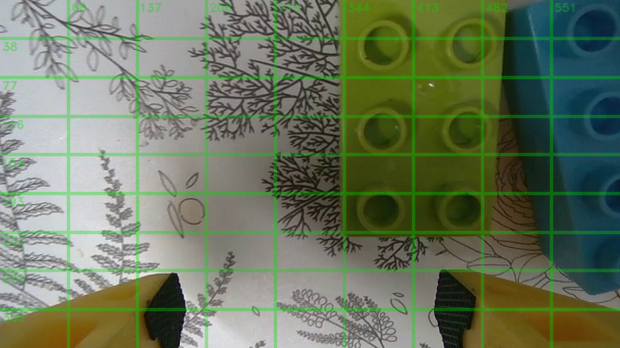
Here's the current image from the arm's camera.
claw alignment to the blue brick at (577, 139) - right 0.053 meters; up 0.038 meters
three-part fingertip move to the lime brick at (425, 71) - right 0.022 meters; up 0.051 meters; forward 0.006 meters
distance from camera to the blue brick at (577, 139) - 0.079 meters
